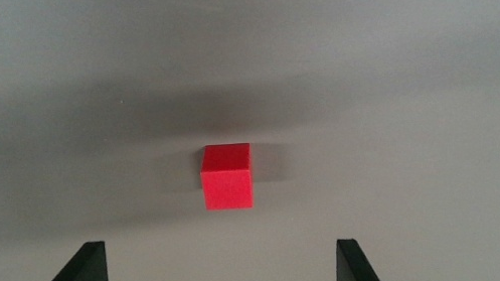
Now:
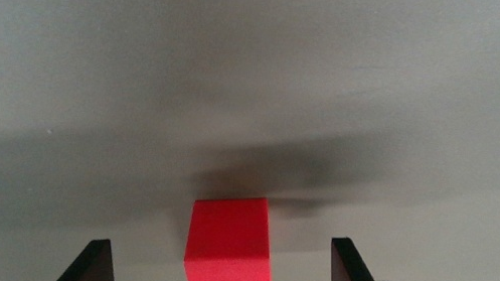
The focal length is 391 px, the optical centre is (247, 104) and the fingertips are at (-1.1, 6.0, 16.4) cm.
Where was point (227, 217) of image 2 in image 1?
[226, 152]
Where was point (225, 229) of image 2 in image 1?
[225, 157]
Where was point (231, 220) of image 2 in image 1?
[229, 153]
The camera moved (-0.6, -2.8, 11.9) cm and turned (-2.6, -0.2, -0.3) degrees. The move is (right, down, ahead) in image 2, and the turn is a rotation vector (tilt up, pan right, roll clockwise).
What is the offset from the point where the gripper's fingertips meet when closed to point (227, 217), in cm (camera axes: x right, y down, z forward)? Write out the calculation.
In image 1: (226, 152)
Lens distortion: small
Corrected for the turn = (226, 152) rotated by (2.6, 0.2, 0.3) degrees = (227, 134)
Disparity in y = 134 − 217 = -83 px
Pixels from centre = 134 − 104 = 30 px
Depth = (focal length × move down − pixels from centre × move ahead) ÷ disparity = (391 × (-2.8) − 30 × 11.9) ÷ (-83) = (-1094.8 − 357) ÷ (-83) = -1451.8 ÷ (-83) = 17.5 cm
Right of the camera = (x − centre x) × depth ÷ focal length = (227 − 247) × 17.5 ÷ 391 = -0.9 cm
Down from the camera = (y − centre y) × depth ÷ focal length = (217 − 104) × 17.5 ÷ 391 = 5.1 cm
From the fingertips = (right, down, depth) − fingertips = (-0.9, 5.1, 17.5) − (-1.1, 6.0, 16.4) = (0.2, -0.9, 1.1) cm
Between the fingers? maybe
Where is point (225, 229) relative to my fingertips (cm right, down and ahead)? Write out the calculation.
In image 1: (225, 157)
Lens distortion: small
Corrected for the turn = (225, 157) rotated by (2.6, 0.2, 0.3) degrees = (226, 139)
Disparity in y = 139 − 229 = -90 px
Pixels from centre = 139 − 104 = 35 px
Depth = (focal length × move down − pixels from centre × move ahead) ÷ disparity = (391 × (-2.8) − 35 × 11.9) ÷ (-90) = (-1094.8 − 416.5) ÷ (-90) = -1511.3 ÷ (-90) = 16.8 cm
Right of the camera = (x − centre x) × depth ÷ focal length = (225 − 247) × 16.8 ÷ 391 = -0.9 cm
Down from the camera = (y − centre y) × depth ÷ focal length = (229 − 104) × 16.8 ÷ 391 = 5.4 cm
From the fingertips = (right, down, depth) − fingertips = (-0.9, 5.4, 16.8) − (-1.1, 6.0, 16.4) = (0.2, -0.6, 0.4) cm
Between the fingers? yes
